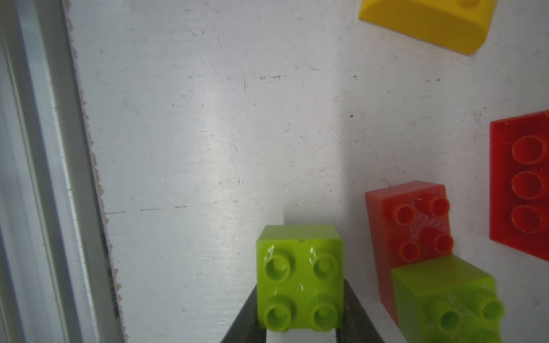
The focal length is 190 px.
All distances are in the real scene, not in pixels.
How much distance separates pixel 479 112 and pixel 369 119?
62mm

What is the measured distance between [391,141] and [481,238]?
0.076m

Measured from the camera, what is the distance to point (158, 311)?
10.9 cm

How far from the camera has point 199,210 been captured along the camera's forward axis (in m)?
0.105

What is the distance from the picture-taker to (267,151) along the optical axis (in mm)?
103

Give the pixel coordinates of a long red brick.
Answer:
(522, 184)

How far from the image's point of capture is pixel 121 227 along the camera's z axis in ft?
0.343

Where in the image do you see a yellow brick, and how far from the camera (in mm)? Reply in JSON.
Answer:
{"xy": [427, 21], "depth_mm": 89}

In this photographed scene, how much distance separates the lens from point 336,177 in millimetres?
105

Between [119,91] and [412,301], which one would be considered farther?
[119,91]

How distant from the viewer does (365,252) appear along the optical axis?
0.360 feet

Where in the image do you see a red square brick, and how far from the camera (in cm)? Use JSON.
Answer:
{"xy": [412, 225], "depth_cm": 9.0}

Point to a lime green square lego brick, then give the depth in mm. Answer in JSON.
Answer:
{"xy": [300, 279], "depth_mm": 70}

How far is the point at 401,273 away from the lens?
87 mm

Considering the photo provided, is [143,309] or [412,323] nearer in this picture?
[412,323]

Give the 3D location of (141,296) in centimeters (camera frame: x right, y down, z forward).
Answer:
(-8.2, 6.3, 10.8)

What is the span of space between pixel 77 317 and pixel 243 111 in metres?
0.142

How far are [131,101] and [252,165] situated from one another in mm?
70

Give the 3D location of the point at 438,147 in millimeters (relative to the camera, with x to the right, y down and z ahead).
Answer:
(84, -15, 106)

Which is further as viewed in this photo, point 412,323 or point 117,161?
point 117,161

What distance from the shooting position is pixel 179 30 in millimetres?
97
